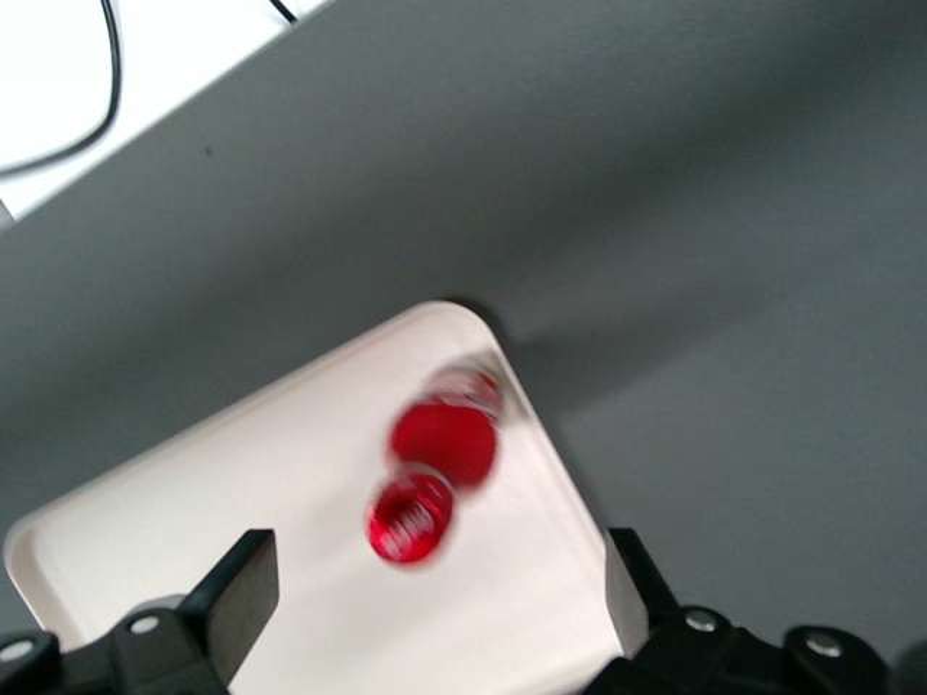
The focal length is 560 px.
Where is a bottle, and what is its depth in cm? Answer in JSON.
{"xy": [442, 448], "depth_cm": 22.7}
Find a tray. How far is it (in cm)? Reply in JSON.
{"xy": [503, 616], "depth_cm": 36.2}
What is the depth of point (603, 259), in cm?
33.1
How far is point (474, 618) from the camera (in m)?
0.364
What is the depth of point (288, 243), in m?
0.342
